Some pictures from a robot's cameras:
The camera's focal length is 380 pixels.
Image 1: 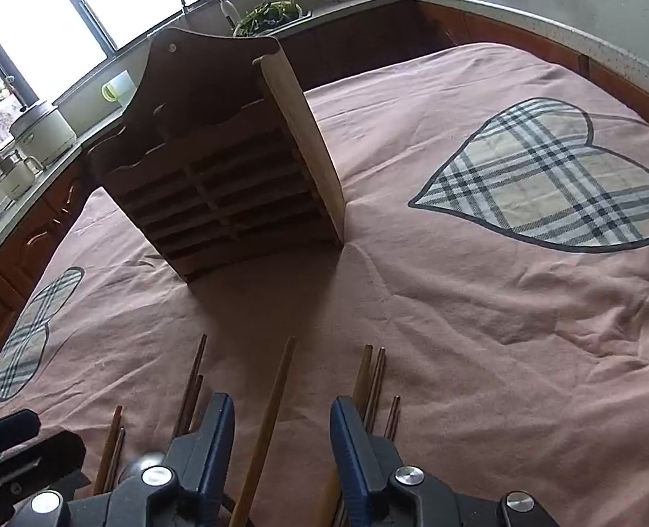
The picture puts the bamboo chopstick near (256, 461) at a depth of 0.16 m.
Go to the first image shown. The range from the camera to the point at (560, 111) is 0.28 m.
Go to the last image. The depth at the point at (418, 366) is 0.18 m.
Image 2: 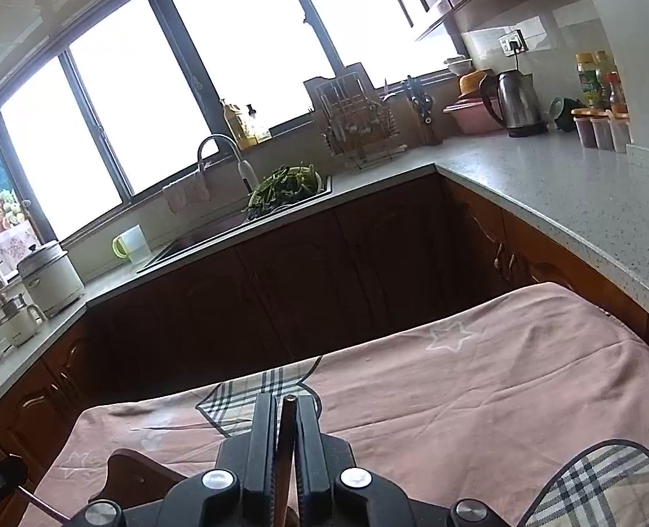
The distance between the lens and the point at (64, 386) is 1.07 m.
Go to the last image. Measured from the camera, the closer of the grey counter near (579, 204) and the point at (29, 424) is the grey counter near (579, 204).
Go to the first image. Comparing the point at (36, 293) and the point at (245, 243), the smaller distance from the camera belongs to the point at (245, 243).
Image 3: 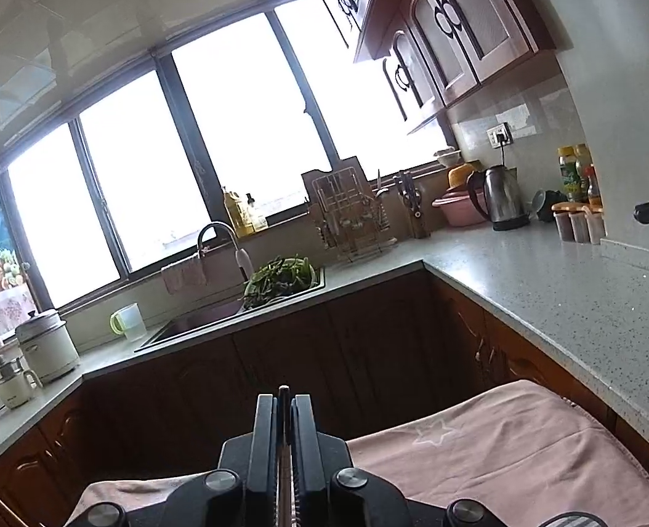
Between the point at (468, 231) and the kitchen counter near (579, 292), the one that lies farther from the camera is the point at (468, 231).
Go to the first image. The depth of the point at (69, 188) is 1.23 m.
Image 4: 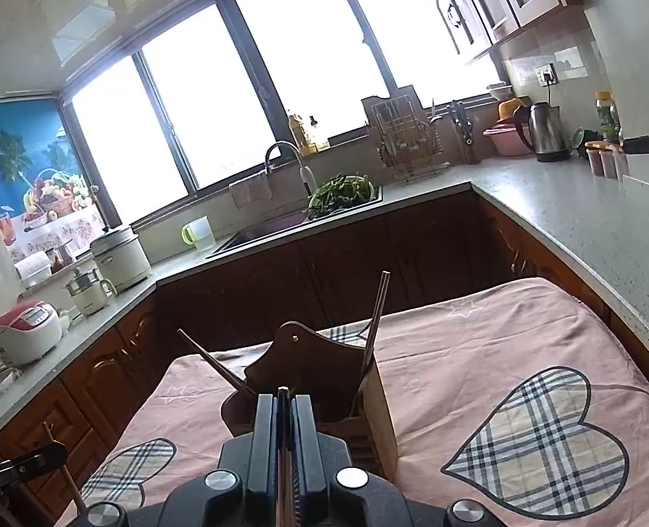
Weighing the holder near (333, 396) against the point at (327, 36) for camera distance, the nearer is the holder near (333, 396).
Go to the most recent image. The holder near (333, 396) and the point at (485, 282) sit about 1.23 m from each other.
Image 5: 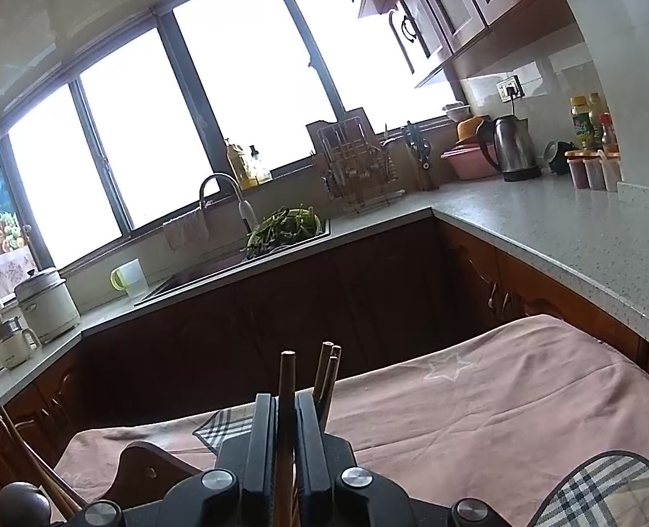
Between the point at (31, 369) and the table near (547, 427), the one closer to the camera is the table near (547, 427).
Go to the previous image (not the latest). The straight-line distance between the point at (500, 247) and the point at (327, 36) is 1.51 m.
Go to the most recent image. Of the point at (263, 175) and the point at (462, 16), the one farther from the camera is the point at (263, 175).
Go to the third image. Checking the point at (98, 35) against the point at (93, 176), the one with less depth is the point at (98, 35).
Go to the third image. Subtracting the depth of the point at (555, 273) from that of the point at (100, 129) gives 1.18 m.
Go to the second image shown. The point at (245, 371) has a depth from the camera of 1.43 m.
